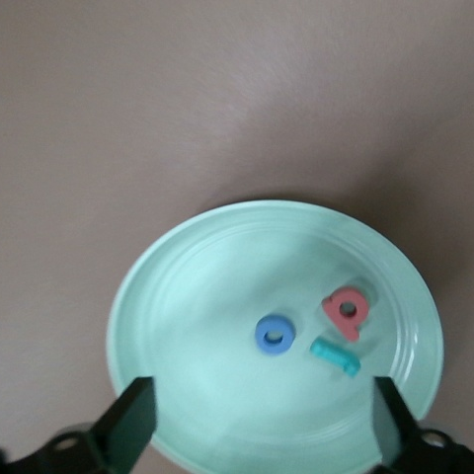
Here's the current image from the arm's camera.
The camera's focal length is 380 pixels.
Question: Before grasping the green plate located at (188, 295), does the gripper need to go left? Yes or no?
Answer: yes

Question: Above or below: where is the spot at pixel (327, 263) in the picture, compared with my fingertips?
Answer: above

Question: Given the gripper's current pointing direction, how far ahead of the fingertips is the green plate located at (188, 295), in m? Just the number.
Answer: 0.074

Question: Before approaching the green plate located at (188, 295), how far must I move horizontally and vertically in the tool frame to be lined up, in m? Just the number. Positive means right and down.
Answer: (-0.052, -0.022)

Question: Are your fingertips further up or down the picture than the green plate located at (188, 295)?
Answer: down

